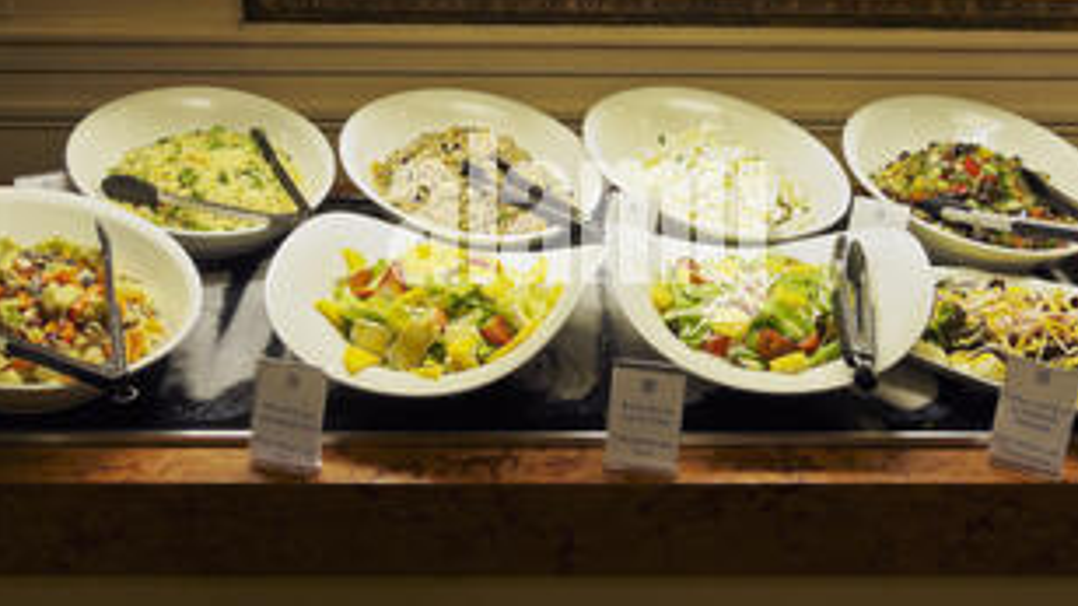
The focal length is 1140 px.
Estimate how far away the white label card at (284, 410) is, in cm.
126.6
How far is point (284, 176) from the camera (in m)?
1.774
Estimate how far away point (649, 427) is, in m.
1.287
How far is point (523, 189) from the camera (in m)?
1.725
